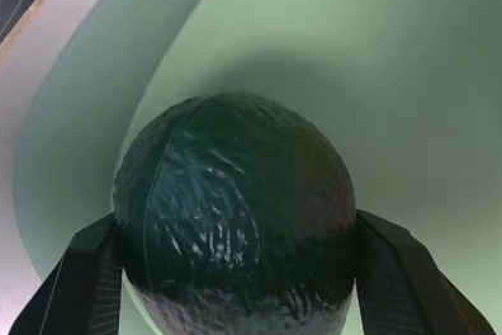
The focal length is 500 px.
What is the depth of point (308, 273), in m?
0.103
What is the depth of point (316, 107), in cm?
15.1
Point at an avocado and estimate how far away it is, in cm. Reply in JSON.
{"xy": [236, 211], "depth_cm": 9.8}
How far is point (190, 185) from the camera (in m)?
0.100
